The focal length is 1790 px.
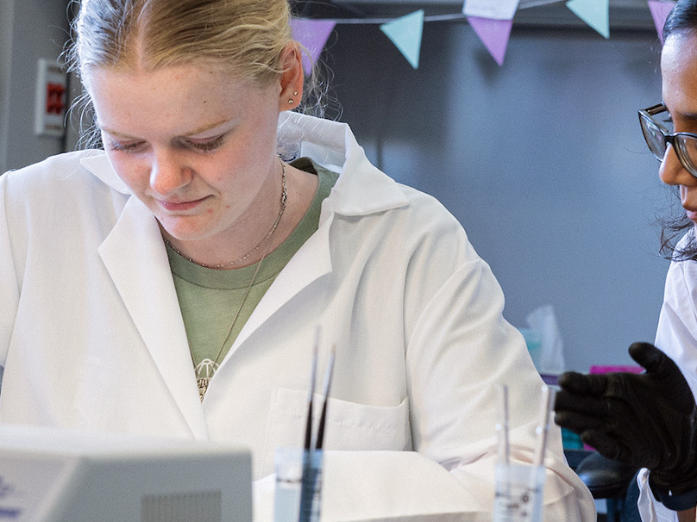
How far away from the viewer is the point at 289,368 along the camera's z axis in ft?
6.03

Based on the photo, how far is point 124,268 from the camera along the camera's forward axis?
6.17 ft

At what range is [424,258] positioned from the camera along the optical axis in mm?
1876

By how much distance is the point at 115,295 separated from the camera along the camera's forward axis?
188 cm

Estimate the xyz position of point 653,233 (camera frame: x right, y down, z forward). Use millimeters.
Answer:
(642, -59, 3752)

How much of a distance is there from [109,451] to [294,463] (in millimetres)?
225

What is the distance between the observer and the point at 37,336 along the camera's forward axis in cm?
189

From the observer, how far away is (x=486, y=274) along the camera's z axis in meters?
1.89

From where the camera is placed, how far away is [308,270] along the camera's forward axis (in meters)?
1.84

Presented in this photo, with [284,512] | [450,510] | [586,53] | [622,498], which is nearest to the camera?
[284,512]

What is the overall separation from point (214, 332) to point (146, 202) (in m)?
0.16

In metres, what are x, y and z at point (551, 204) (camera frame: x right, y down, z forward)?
(0.43, -0.12, 3.81)

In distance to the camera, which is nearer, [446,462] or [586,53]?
[446,462]

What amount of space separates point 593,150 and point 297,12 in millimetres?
691

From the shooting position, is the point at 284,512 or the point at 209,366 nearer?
the point at 284,512

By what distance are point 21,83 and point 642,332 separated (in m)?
1.38

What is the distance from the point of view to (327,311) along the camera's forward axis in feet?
6.07

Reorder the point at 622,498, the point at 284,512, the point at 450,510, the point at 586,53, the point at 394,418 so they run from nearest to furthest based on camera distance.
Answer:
the point at 284,512 → the point at 450,510 → the point at 394,418 → the point at 622,498 → the point at 586,53

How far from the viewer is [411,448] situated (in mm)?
1829

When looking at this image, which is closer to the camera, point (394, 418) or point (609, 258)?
point (394, 418)

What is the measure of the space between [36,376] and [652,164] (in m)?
2.08

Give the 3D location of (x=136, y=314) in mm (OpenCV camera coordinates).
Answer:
(-217, 55, 1859)

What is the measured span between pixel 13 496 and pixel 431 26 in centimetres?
298
